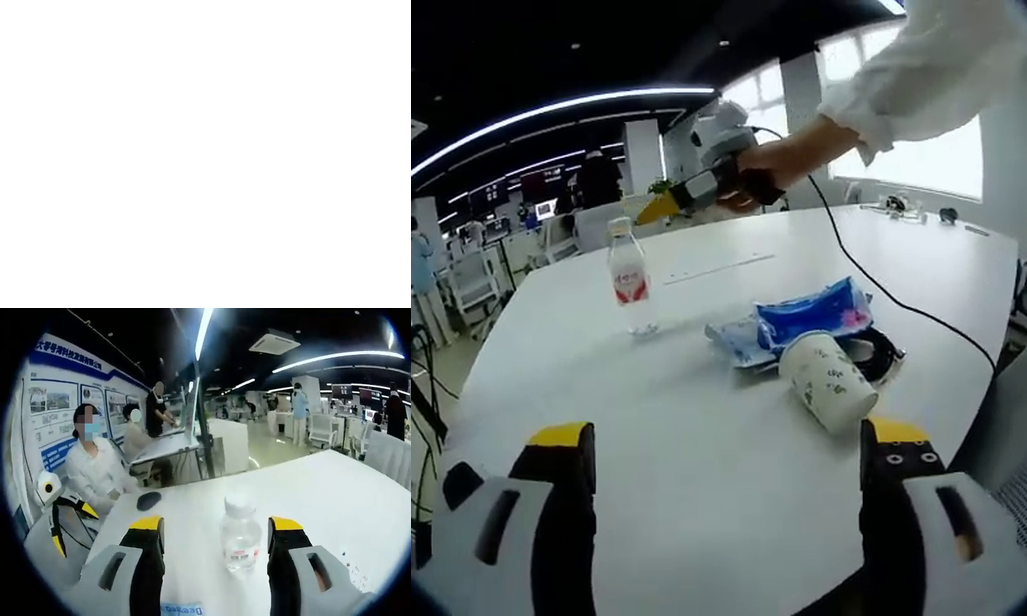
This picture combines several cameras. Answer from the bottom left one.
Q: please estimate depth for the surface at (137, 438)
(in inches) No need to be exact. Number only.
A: 54
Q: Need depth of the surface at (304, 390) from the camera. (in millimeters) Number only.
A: 3087
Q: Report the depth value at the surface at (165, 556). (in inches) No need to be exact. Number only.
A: 9
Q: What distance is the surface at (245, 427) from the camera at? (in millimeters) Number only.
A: 1909
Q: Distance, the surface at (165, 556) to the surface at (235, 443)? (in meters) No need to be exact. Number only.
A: 1.85
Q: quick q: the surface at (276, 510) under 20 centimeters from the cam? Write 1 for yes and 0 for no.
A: 0
